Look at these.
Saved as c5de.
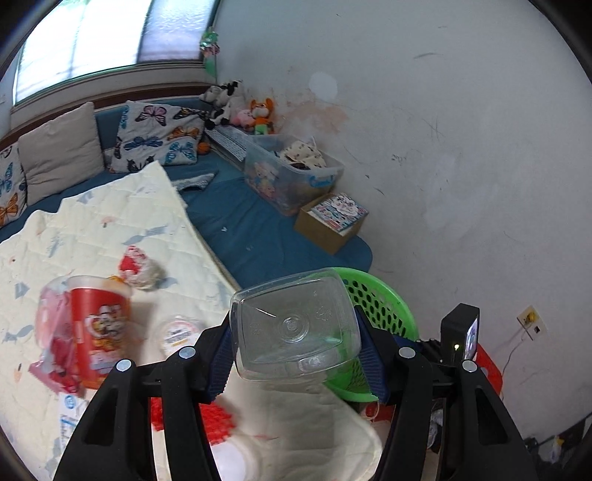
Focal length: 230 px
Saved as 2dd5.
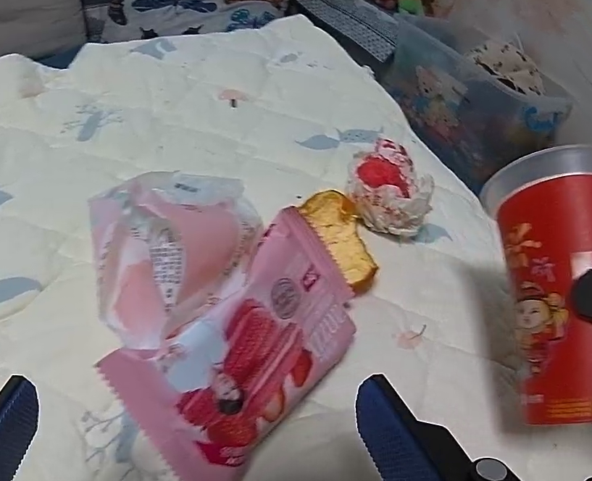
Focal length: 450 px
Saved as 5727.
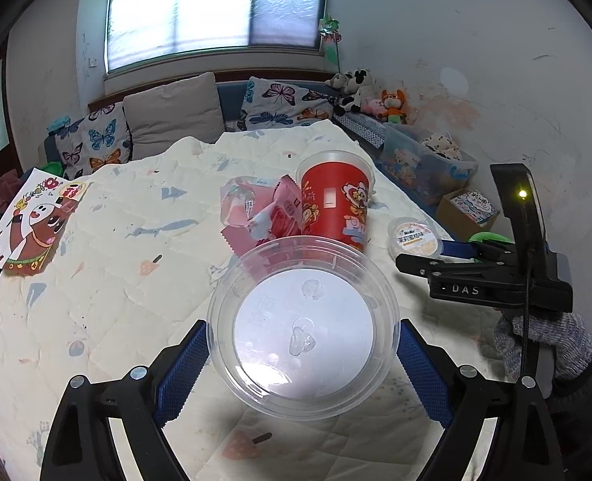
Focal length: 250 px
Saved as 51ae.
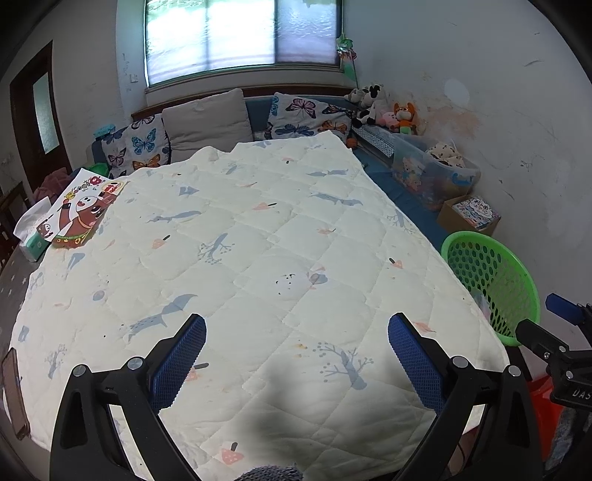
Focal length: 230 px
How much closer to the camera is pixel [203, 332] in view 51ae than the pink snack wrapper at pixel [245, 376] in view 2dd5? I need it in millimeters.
56mm
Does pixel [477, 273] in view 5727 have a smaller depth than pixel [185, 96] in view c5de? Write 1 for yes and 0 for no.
1
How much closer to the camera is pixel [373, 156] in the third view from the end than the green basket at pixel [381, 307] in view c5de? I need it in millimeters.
184mm
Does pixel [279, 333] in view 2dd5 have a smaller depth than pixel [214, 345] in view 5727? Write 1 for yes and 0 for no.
0
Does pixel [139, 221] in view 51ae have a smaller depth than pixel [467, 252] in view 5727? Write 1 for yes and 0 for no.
0
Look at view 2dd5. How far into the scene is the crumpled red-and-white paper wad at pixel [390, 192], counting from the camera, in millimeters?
269mm
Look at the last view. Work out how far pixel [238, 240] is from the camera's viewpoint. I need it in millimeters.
307mm
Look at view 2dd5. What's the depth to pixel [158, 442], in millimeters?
138mm
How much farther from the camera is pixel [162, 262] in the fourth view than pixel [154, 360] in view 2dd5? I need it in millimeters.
137mm
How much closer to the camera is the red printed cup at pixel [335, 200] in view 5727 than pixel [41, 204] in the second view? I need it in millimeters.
34mm
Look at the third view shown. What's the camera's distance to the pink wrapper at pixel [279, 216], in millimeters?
230mm
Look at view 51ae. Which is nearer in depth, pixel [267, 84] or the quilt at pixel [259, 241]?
The quilt at pixel [259, 241]
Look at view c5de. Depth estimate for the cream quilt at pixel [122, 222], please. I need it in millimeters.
341mm
